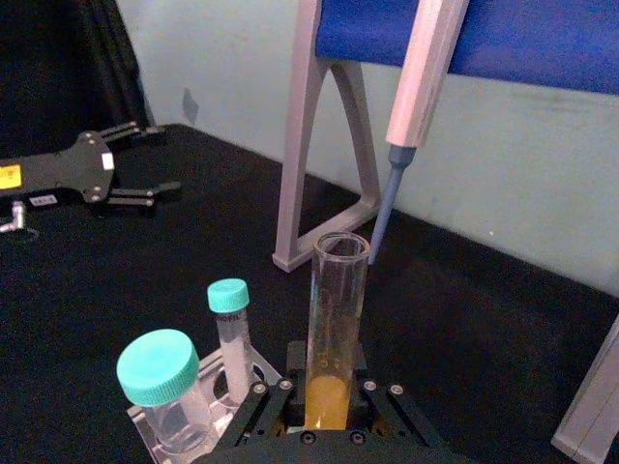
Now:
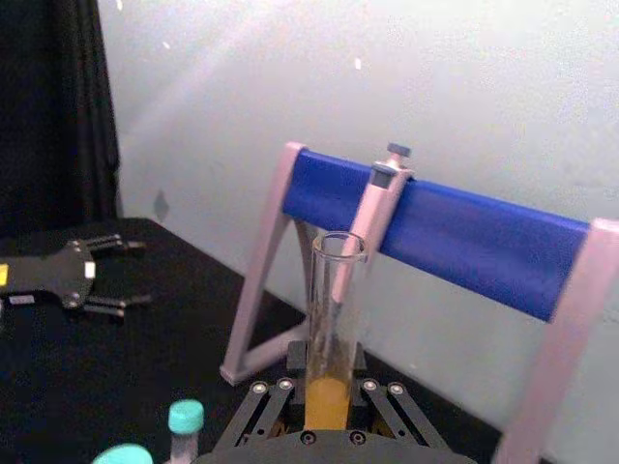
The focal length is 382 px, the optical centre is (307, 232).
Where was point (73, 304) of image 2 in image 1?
[95, 198]
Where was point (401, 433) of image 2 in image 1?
on the gripper
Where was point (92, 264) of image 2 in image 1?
[109, 155]
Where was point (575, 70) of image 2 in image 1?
out of view
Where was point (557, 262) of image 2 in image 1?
out of view
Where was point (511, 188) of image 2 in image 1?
out of view
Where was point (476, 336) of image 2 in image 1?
[577, 185]
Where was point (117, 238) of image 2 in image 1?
[133, 125]
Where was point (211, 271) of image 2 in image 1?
[251, 163]
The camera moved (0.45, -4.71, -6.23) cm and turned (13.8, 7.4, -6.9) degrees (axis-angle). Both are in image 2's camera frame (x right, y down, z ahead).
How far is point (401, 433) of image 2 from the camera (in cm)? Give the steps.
Same point in image 1: it moves with the camera, so can't triangulate
Depth ≈ 11.7 cm
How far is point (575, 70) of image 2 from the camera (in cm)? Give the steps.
Same point in image 1: out of view, so can't triangulate
Depth ≈ 31.6 cm
